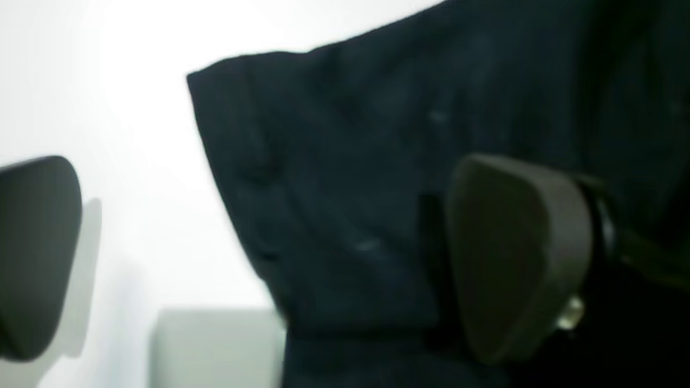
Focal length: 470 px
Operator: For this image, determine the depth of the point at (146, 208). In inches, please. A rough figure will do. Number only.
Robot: 5
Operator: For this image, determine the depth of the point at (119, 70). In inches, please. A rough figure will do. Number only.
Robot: 5
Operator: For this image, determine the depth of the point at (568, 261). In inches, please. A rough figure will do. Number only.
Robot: 3
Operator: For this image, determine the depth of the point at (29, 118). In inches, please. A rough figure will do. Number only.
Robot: 5
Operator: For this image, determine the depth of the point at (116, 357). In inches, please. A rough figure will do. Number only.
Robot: 5
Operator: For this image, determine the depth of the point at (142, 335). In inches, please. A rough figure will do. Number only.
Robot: 5
